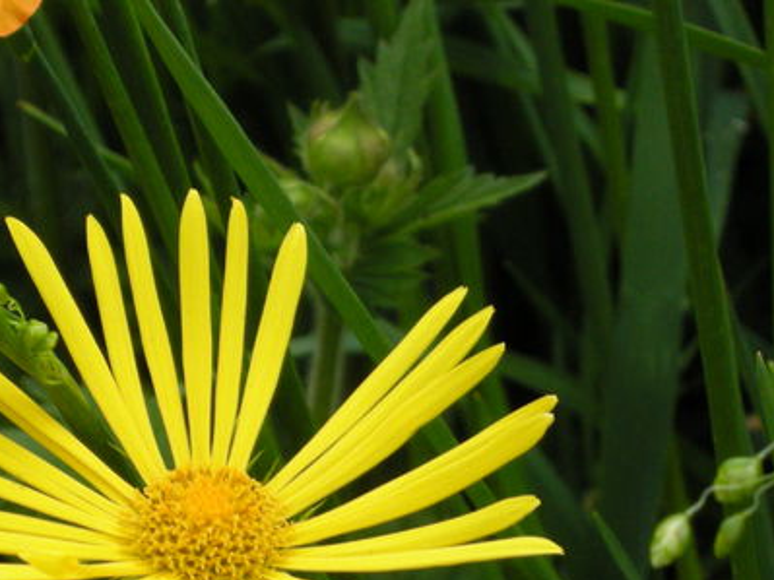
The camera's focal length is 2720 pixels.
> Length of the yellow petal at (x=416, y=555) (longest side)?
2.6 cm
